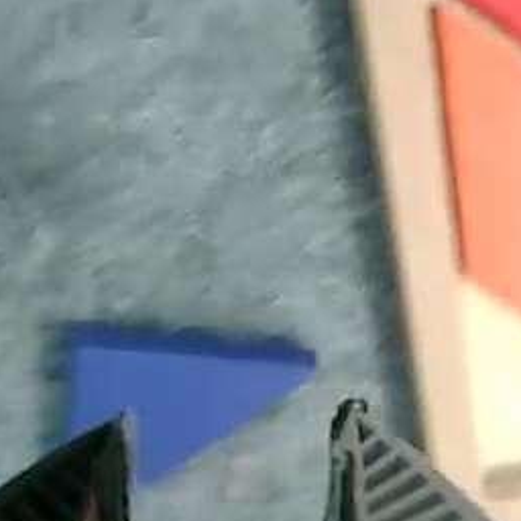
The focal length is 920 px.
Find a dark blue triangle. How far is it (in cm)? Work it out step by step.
Pixel: (192, 387)
Edge pixels: (179, 462), (191, 332)
Apparent size = √((191 - 179)² + (462 - 332)²) = 131 px
Real size ≈ 2.6 cm
Distance = focal length · real size / apparent size = 920 · 2.6 / 131 = 18.3 cm
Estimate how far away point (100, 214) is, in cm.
16.9
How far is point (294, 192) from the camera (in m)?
0.166
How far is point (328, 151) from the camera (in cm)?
16.3
